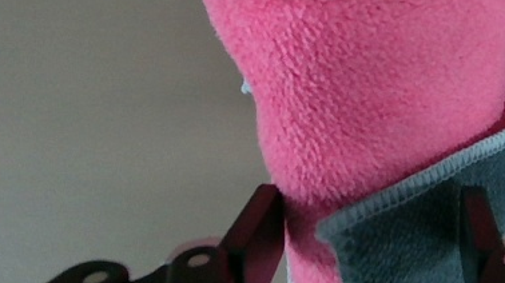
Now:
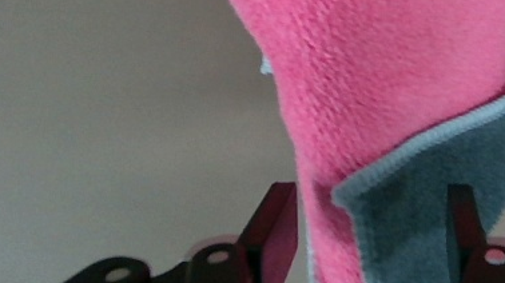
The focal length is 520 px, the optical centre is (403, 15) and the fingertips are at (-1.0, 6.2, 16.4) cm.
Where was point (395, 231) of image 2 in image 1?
[383, 268]
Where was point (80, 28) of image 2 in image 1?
[76, 31]
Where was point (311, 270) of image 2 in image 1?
out of view
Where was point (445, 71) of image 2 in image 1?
[440, 99]
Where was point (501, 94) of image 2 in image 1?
[502, 124]
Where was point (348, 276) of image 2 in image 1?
out of view
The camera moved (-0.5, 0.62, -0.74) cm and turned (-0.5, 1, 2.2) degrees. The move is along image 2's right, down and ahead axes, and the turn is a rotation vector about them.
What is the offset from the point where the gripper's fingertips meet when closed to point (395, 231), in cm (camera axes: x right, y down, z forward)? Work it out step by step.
Same point in image 1: (383, 268)
Lens distortion: small
Corrected for the turn = (383, 268) rotated by (0.5, -1, -2.2) degrees = (384, 263)
Parallax in y = 263 − 231 = 32 px
Pixels from centre = 263 − 15 = 248 px
Depth = (focal length × move down − pixels from centre × move ahead) / parallax = (520 × 0.62 − 248 × (-0.74)) / 32 = (322.4 − (-183.52)) / 32 = 505.92 / 32 = 15.8 cm
Right of the camera = (x − centre x) × depth / focal length = (395 − 403) × 15.8 / 520 = -0.2 cm
Down from the camera = (y − centre y) × depth / focal length = (231 − 15) × 15.8 / 520 = 6.6 cm
Offset = (right, down, depth) − fingertips = (-0.2, 6.6, 15.8) − (-1.0, 6.2, 16.4) = (0.8, 0.4, -0.6) cm
Between the fingers? yes
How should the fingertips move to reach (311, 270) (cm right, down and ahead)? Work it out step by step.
Same point in image 1: out of view, so can't triangulate
Depth ≈ 17.1 cm
Right of the camera = (x − centre x) × depth / focal length = (311 − 403) × 17.1 / 520 = -3.0 cm
Down from the camera = (y − centre y) × depth / focal length = (270 − 15) × 17.1 / 520 = 8.4 cm
Offset = (right, down, depth) − fingertips = (-3.0, 8.4, 17.1) − (-1.0, 6.2, 16.4) = (-2.0, 2.2, 0.7) cm
Between the fingers? no
